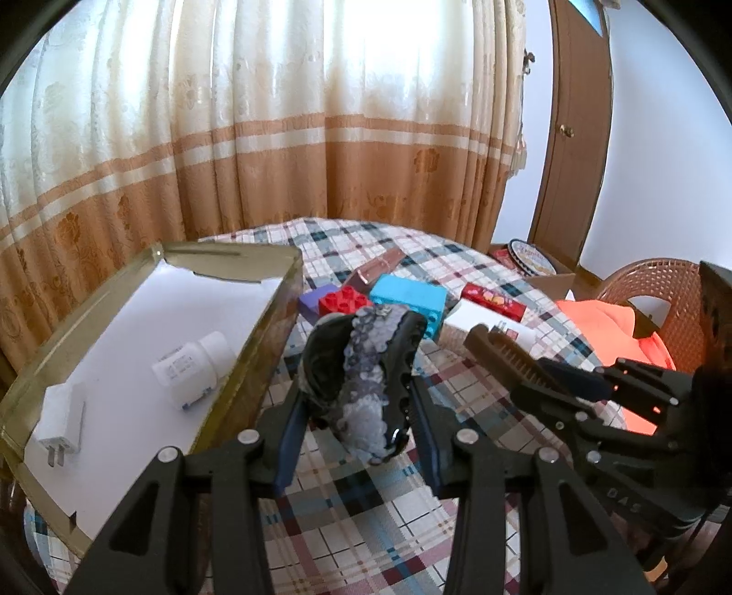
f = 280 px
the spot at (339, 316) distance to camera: 0.117 m
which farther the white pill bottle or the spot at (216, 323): The spot at (216, 323)
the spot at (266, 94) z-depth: 0.401 m
